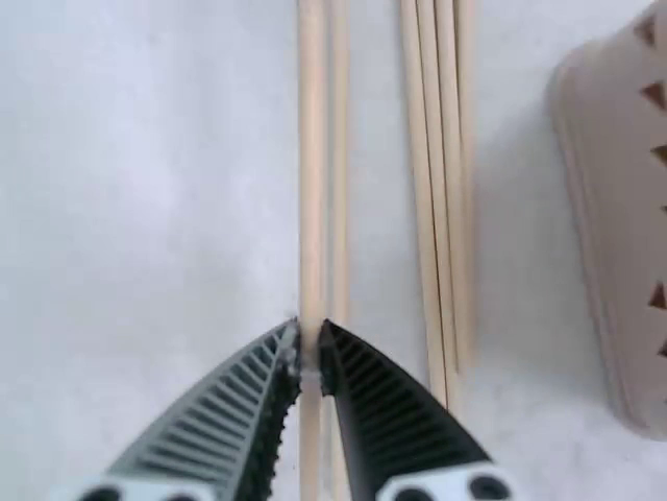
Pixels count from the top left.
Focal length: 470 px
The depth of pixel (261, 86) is 172 mm.
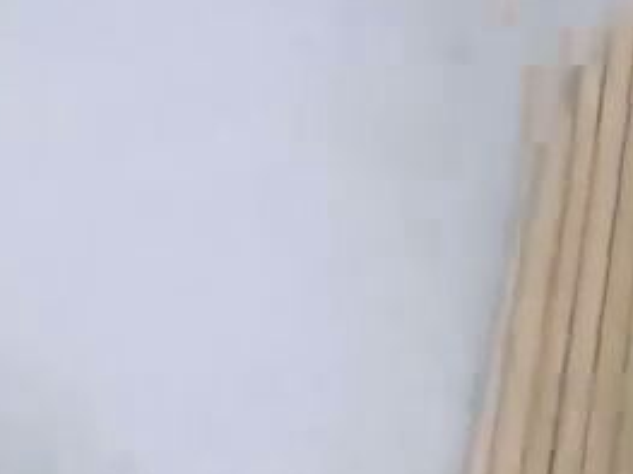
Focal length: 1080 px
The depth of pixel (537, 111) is 267 mm.
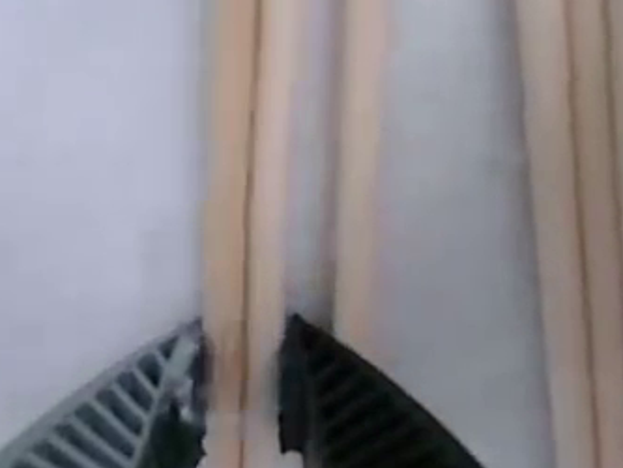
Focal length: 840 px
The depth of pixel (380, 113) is 126 mm.
